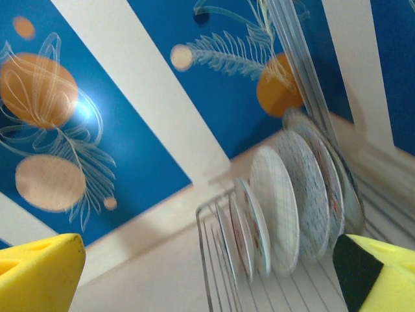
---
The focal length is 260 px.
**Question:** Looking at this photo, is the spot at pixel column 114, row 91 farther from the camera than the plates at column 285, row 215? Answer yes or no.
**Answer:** yes

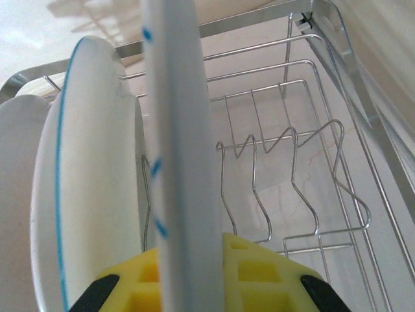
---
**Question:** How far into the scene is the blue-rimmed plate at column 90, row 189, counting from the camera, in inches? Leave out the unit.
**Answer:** 3.4

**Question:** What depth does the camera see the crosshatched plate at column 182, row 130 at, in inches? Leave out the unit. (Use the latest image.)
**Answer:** 2.4

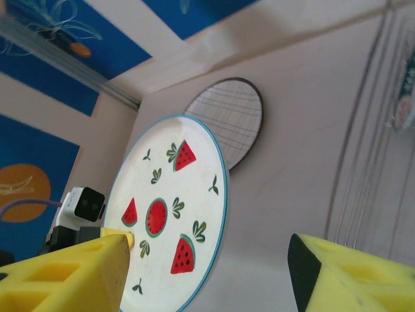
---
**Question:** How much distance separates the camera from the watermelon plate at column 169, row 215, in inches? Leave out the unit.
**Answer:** 10.1

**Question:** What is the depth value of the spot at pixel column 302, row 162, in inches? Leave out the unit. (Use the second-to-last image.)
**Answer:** 10.6

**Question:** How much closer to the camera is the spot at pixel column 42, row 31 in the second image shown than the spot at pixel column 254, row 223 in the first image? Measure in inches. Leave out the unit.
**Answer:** 6.6

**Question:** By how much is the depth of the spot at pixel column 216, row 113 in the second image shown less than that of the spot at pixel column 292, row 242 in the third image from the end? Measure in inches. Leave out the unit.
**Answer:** 4.5

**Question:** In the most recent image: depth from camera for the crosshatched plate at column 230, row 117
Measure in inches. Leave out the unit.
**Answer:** 23.4

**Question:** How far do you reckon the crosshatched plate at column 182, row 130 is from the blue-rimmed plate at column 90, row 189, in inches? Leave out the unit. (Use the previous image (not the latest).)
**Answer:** 1.9

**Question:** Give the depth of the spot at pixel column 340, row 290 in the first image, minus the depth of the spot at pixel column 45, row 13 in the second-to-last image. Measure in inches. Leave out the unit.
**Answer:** 7.0

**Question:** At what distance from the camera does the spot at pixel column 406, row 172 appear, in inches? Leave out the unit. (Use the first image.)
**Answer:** 19.3

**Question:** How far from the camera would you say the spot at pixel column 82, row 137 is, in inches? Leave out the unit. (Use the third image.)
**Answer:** 33.5

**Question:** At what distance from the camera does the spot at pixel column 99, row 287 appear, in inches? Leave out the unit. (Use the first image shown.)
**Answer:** 31.8

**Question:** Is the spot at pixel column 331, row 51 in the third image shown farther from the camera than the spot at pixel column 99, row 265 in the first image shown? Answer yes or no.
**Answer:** no

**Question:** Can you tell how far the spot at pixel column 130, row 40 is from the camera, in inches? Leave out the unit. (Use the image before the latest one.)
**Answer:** 13.8

